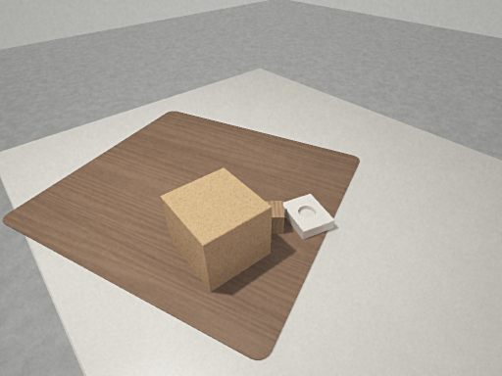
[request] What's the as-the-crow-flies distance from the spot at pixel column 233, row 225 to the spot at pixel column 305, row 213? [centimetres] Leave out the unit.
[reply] 15
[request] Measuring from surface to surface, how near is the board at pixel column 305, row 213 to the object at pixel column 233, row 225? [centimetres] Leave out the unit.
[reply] 5
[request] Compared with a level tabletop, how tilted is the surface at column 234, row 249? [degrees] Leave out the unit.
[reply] 90
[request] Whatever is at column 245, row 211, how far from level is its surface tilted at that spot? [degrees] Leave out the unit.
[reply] 0
